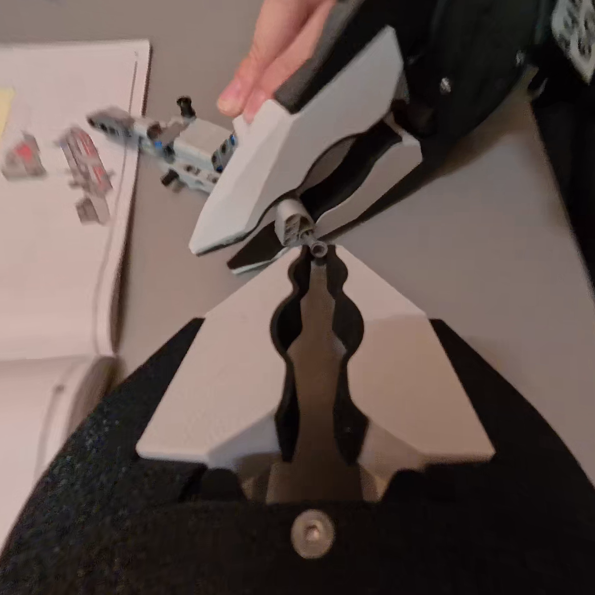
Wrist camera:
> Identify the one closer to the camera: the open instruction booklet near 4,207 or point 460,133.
Point 460,133.
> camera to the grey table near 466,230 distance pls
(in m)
Approximately 0.176 m.
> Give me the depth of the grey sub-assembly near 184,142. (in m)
Approximately 0.177 m.
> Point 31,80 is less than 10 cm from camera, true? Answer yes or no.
No.
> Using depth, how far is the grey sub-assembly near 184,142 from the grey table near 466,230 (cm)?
Approximately 14.7 cm.
